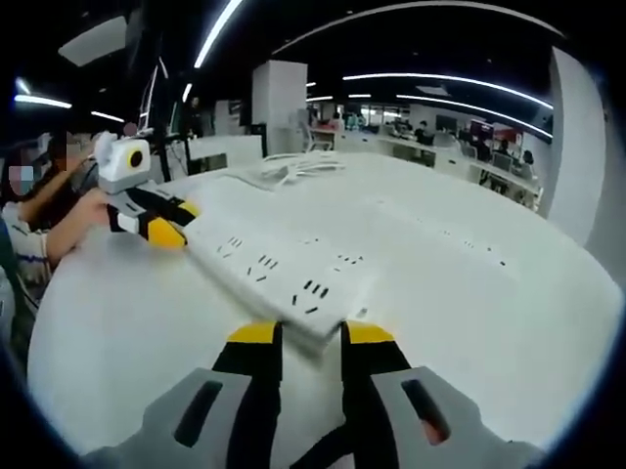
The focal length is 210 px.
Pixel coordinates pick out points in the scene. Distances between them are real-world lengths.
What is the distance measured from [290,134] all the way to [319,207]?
390.0 centimetres

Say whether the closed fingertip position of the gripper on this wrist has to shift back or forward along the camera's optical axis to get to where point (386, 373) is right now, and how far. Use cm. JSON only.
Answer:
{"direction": "back", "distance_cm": 7.0}

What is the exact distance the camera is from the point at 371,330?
0.09 meters

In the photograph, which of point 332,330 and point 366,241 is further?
point 366,241

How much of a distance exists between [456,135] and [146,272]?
17.356 feet

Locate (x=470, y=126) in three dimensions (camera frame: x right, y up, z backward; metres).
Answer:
(3.560, 2.413, -3.089)

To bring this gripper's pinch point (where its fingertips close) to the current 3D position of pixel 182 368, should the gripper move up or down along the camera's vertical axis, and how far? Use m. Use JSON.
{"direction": "down", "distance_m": 0.035}

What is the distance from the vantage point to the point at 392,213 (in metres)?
0.30

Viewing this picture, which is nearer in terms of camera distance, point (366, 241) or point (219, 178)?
point (366, 241)

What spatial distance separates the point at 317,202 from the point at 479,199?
0.47 meters

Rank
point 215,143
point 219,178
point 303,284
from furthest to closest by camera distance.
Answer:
point 215,143
point 219,178
point 303,284

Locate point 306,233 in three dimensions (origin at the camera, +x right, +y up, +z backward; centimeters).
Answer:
(-0.6, 0.2, -24.8)

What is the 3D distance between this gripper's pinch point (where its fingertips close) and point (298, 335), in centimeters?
2.5

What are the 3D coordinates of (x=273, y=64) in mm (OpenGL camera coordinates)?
(-833, 3742, -3356)

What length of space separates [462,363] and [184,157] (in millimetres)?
2026

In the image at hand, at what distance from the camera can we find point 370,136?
8.154ft

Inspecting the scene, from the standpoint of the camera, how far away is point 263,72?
3.52 meters

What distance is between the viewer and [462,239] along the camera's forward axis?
23.7 cm

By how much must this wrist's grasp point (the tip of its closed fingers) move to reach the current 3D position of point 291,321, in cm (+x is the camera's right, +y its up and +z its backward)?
(-2.5, -0.5, -0.6)

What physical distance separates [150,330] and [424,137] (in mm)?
3135

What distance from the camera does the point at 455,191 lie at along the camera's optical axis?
1.523 ft

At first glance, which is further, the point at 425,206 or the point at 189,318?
the point at 425,206

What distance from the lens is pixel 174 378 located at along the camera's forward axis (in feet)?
0.29

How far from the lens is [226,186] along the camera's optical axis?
424mm

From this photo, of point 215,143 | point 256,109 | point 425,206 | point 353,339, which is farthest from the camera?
point 256,109

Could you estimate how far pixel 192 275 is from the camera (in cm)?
17.8

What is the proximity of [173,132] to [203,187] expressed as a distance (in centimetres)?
117.0
